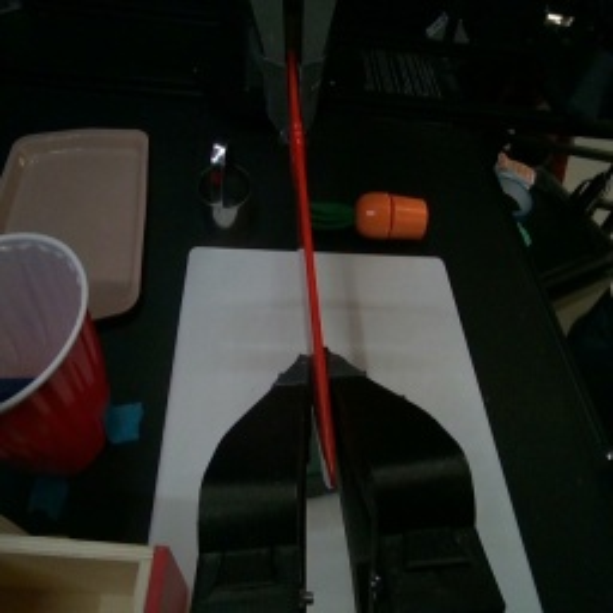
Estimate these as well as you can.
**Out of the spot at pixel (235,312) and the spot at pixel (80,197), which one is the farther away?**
The more distant is the spot at pixel (80,197).

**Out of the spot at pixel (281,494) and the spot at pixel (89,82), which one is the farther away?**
The more distant is the spot at pixel (89,82).

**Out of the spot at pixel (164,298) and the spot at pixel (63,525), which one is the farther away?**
The more distant is the spot at pixel (164,298).

